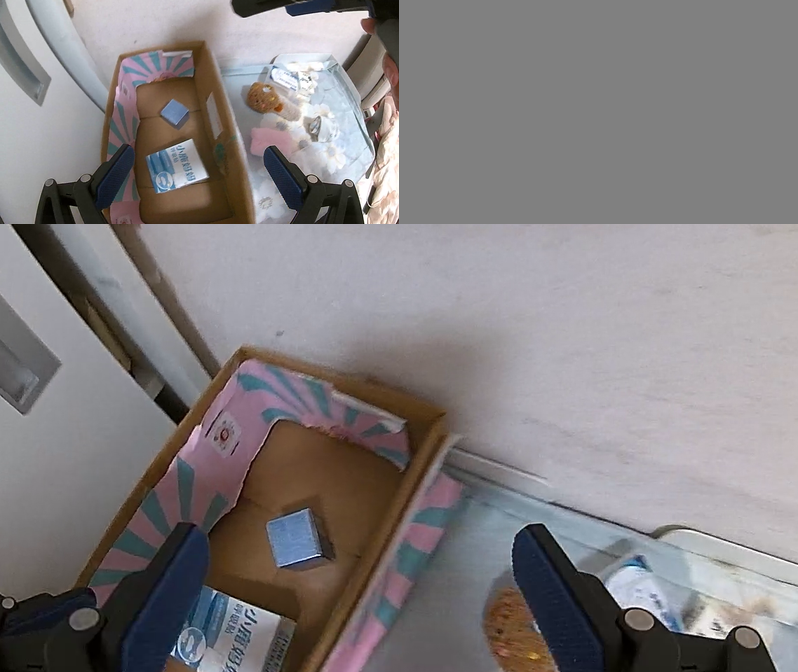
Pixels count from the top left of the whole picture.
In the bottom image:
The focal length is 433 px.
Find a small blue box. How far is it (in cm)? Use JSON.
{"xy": [296, 540], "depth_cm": 29.8}
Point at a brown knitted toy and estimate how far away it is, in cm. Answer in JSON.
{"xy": [508, 627], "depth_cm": 24.0}
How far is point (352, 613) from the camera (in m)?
0.20
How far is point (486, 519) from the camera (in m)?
0.29
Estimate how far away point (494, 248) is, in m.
0.15
